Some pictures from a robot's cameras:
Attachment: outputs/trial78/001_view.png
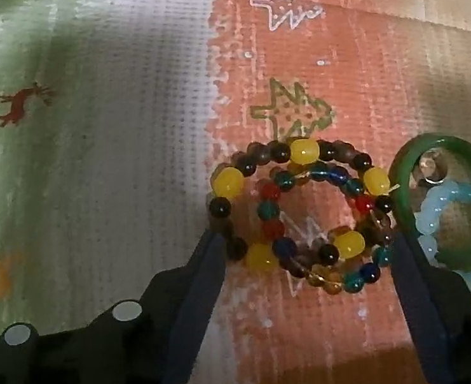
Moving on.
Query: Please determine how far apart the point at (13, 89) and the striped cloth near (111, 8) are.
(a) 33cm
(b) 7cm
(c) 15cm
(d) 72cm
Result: b
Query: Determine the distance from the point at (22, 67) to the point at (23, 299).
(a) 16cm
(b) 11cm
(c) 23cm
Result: b
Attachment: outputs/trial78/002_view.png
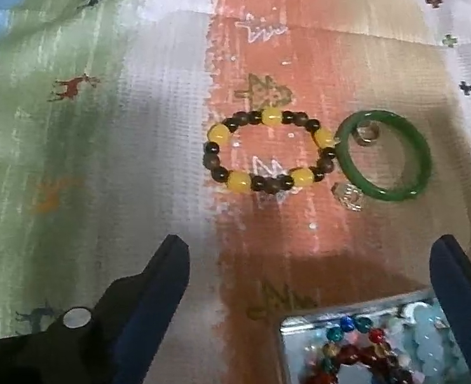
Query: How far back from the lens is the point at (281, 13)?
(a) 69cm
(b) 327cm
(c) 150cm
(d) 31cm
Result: d
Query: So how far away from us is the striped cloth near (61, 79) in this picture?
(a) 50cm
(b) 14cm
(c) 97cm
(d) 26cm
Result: d
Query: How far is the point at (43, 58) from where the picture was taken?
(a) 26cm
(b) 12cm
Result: a
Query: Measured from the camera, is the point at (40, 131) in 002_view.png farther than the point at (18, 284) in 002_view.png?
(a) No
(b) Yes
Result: b
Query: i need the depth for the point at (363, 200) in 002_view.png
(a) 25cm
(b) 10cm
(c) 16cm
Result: a
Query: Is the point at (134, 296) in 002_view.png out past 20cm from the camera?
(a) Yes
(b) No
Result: b
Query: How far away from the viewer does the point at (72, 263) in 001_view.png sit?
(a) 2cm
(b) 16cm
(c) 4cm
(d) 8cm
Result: b
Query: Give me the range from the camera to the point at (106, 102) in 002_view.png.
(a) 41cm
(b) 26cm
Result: b
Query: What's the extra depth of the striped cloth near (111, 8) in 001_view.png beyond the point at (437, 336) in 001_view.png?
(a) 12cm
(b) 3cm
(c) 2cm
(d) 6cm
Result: a
